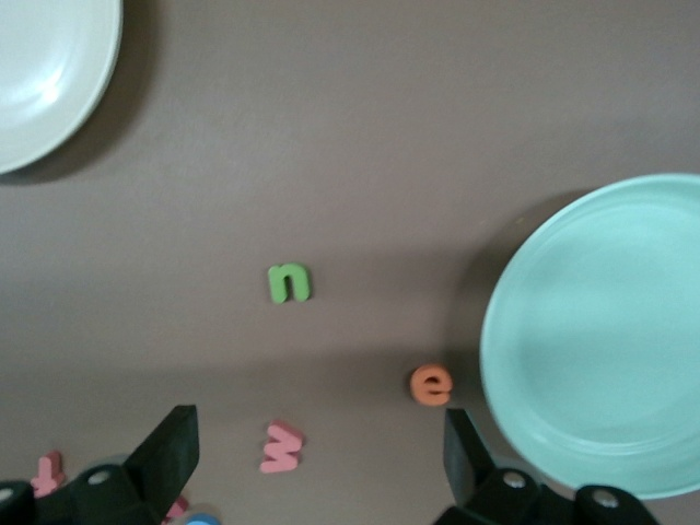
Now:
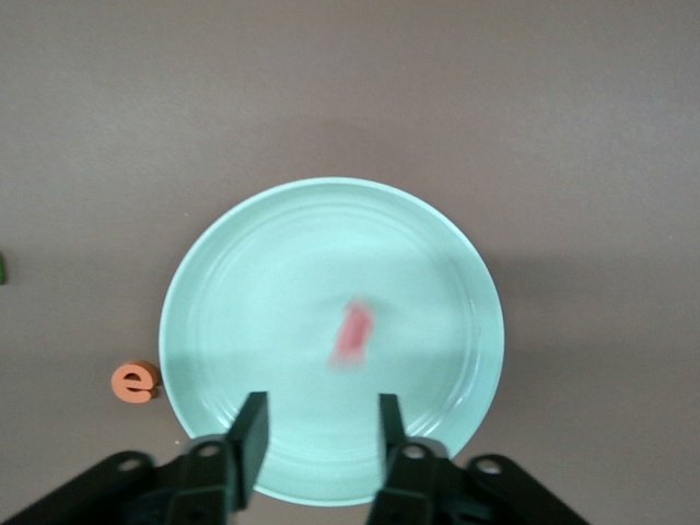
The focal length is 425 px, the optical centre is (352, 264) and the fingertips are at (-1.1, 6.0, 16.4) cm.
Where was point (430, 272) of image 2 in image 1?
out of view
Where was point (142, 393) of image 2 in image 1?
[442, 395]
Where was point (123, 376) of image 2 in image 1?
[423, 380]
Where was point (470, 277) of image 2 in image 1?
out of view
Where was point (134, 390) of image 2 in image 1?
[434, 392]
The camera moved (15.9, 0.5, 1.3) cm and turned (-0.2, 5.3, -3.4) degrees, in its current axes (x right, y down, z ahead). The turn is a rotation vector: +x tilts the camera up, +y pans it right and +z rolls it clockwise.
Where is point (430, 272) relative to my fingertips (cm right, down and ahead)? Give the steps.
Same point in image 1: out of view, so can't triangulate
Depth by eye ≈ 25.7 cm
Right of the camera = (x − centre x) × depth ÷ focal length = (430 − 352) × 25.7 ÷ 425 = 4.7 cm
Down from the camera = (y − centre y) × depth ÷ focal length = (272 − 264) × 25.7 ÷ 425 = 0.5 cm
From the fingertips = (right, down, depth) − fingertips = (4.7, 0.5, 25.7) − (-1.1, 6.0, 16.4) = (5.8, -5.5, 9.3) cm
Would closing now pinch that exact spot? no
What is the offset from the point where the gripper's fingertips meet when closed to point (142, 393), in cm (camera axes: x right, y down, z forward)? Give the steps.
Same point in image 1: (442, 395)
Lens distortion: small
Corrected for the turn = (442, 395) rotated by (0.2, -5.3, 3.4) degrees = (394, 395)
Shift in x = 394 − 142 = 252 px
Pixels from centre = 394 − 352 = 42 px
Depth = (focal length × move right − pixels from centre × move ahead) ÷ shift = (425 × 15.9 − 42 × 1.3) ÷ 252 = (6757.5 − 54.6) ÷ 252 = 6702.9 ÷ 252 = 26.6 cm
Right of the camera ≈ -13.3 cm
Down from the camera ≈ 8.2 cm
From the fingertips = (right, down, depth) − fingertips = (-13.3, 8.2, 26.6) − (-1.1, 6.0, 16.4) = (-12.2, 2.2, 10.2) cm
Would closing now pinch that exact spot? no
